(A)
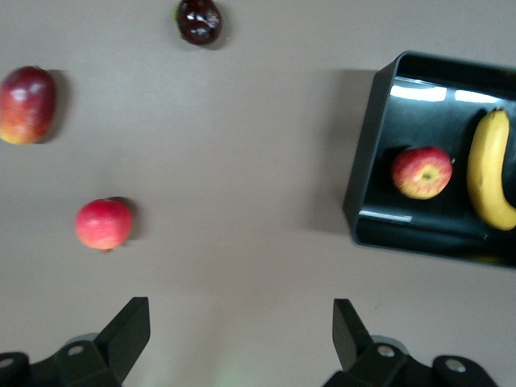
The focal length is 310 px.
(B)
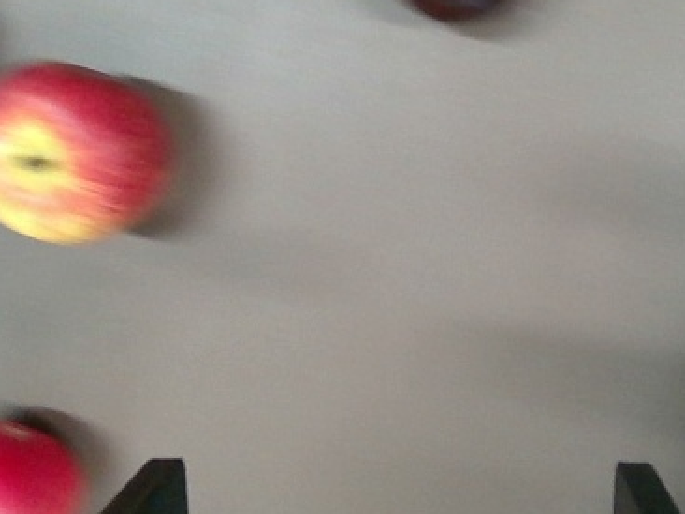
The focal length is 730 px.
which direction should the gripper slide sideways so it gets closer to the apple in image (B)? left
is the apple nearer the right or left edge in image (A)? right
